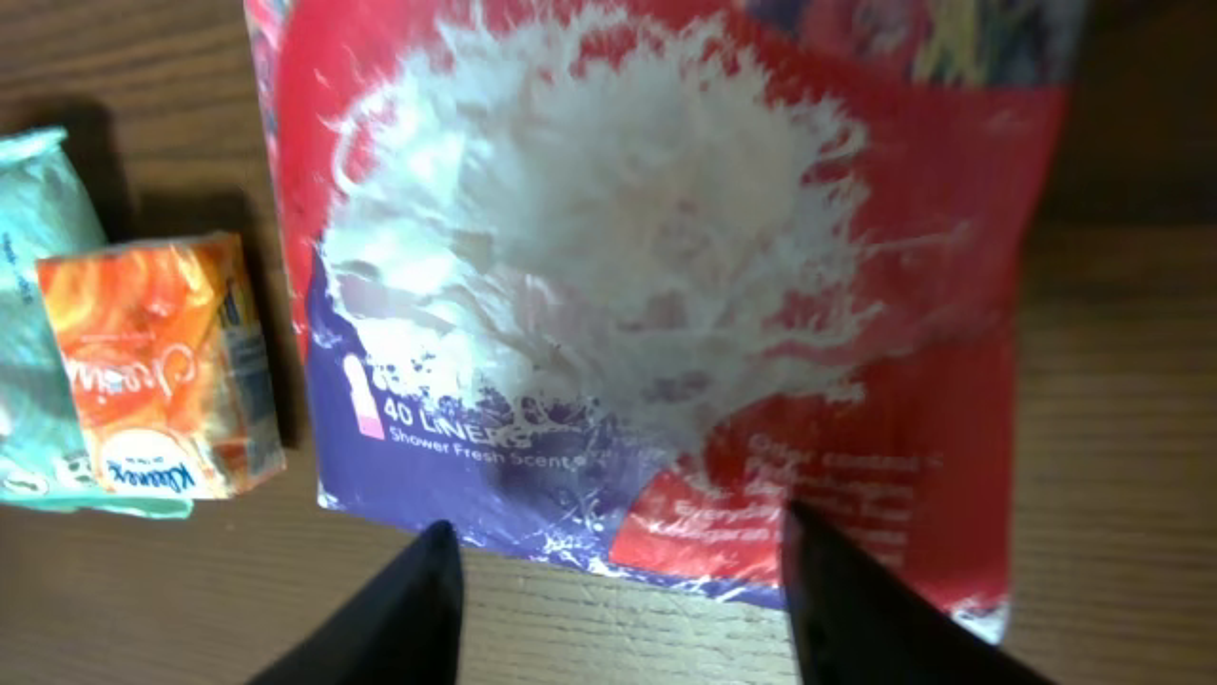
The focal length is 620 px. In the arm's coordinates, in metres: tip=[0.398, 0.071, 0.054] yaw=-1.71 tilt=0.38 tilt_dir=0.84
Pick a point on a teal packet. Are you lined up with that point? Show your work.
Teal packet: at (48, 219)
Where the gripper would land: (613, 546)
Error right in the picture ≈ -0.184 m
Error up in the picture ≈ 0.049 m
Picture right, in the arm's axes = (cos(yaw), sin(yaw)) = (cos(-1.71), sin(-1.71)) = (-0.139, -0.990)
Picture up, in the arm's axes = (-sin(yaw), cos(yaw)) = (0.990, -0.139)
Move = error right · picture right + error up · picture up = -0.184 · (-0.139, -0.990) + 0.049 · (0.990, -0.139) = (0.074, 0.175) m
Goal = tip + move = (0.398, 0.071) + (0.074, 0.175) = (0.472, 0.246) m
Length of the move = √(0.074² + 0.175²) = 0.190 m
Lined up (within 0.02 m)? 0.190 ≥ 0.02, so no
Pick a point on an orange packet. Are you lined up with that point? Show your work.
Orange packet: at (149, 303)
Where the gripper would land: (613, 546)
Error right in the picture ≈ -0.140 m
Error up in the picture ≈ 0.028 m
Picture right, in the arm's axes = (cos(yaw), sin(yaw)) = (cos(-1.71), sin(-1.71)) = (-0.139, -0.990)
Picture up, in the arm's axes = (-sin(yaw), cos(yaw)) = (0.990, -0.139)
Move = error right · picture right + error up · picture up = -0.140 · (-0.139, -0.990) + 0.028 · (0.990, -0.139) = (0.047, 0.135) m
Goal = tip + move = (0.398, 0.071) + (0.047, 0.135) = (0.445, 0.206) m
Length of the move = √(0.047² + 0.135²) = 0.143 m
Lined up (within 0.02 m)? 0.143 ≥ 0.02, so no
